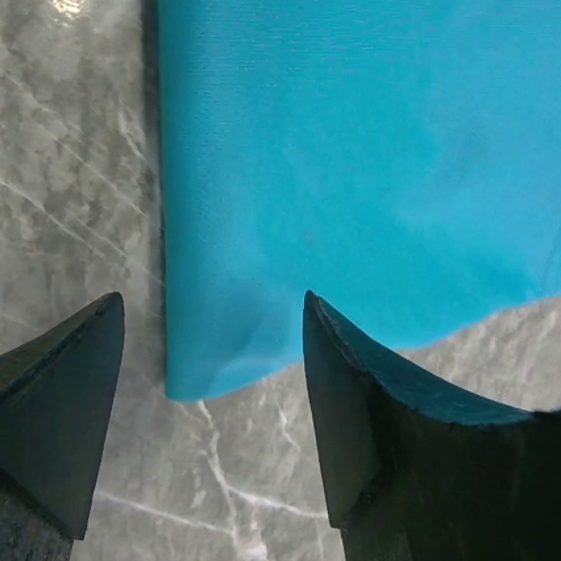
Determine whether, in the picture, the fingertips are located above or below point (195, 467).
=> Above
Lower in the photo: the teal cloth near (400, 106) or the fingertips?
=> The fingertips
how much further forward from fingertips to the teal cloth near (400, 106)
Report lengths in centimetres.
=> 7.3 centimetres
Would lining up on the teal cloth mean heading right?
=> Yes
